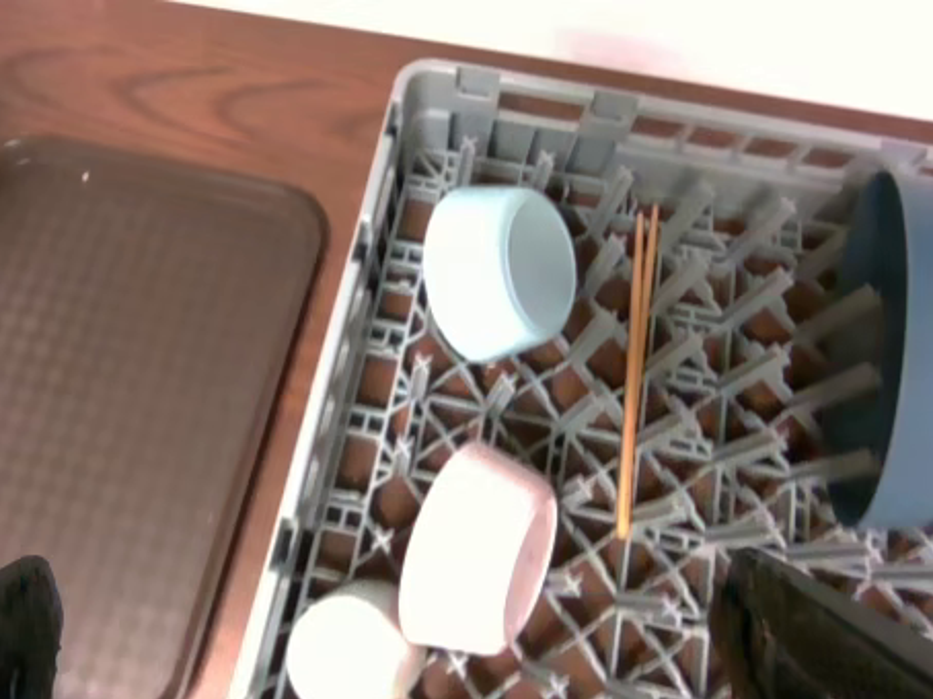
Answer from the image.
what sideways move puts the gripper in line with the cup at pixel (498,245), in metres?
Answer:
0.07 to the right
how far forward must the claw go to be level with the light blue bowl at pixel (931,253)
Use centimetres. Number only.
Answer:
22
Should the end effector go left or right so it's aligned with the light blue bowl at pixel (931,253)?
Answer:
right
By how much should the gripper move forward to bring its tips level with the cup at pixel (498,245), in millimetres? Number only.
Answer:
314
